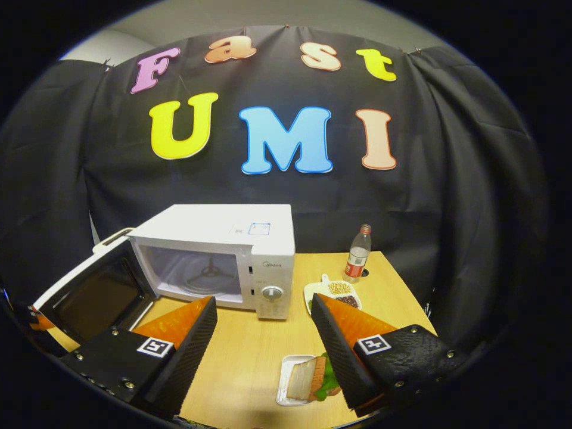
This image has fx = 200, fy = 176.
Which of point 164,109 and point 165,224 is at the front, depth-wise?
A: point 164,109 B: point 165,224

B

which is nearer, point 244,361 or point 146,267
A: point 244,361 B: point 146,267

A

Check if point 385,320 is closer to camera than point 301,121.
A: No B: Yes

B

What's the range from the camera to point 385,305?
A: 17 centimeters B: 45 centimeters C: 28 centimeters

B

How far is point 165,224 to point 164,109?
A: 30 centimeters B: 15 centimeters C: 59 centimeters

C

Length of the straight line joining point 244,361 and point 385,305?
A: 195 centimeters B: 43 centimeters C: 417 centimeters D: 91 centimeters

B

